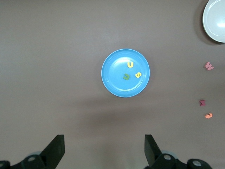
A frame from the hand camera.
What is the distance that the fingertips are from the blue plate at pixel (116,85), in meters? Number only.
0.419
